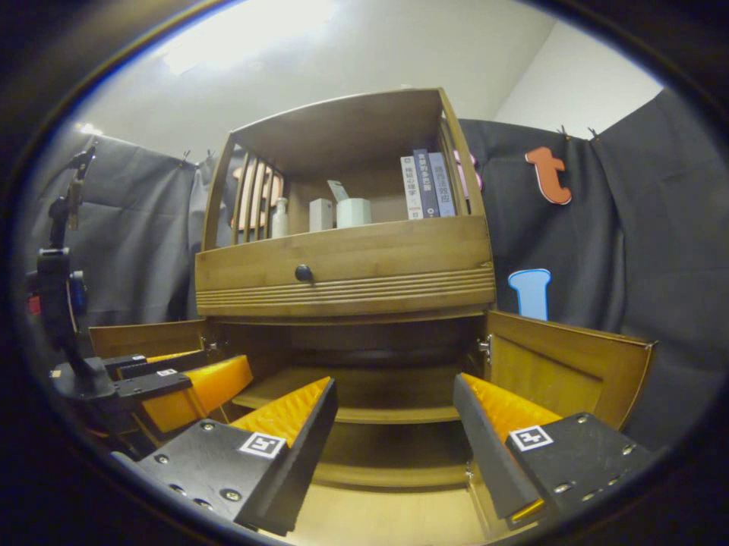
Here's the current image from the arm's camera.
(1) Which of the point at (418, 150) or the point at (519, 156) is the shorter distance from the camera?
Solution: point at (418, 150)
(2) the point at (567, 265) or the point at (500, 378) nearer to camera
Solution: point at (500, 378)
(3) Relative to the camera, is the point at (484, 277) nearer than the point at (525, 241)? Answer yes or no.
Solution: Yes
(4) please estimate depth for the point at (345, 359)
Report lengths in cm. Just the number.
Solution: 69.8
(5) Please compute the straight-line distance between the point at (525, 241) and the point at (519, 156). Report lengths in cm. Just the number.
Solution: 40.8
